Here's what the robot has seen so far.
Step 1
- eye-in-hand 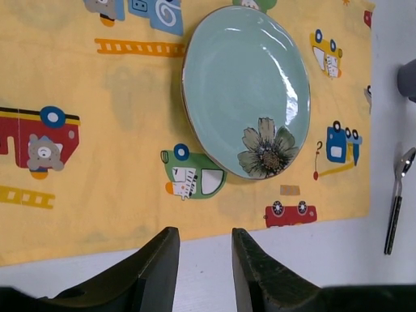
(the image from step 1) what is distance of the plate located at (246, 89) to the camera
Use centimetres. 37.8 centimetres
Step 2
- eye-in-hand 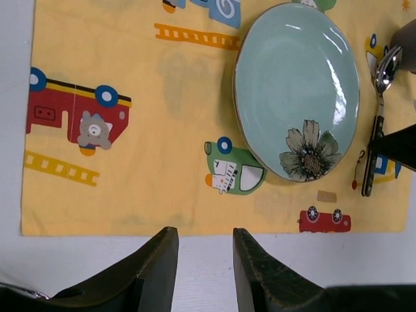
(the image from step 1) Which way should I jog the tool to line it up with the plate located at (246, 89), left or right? Right
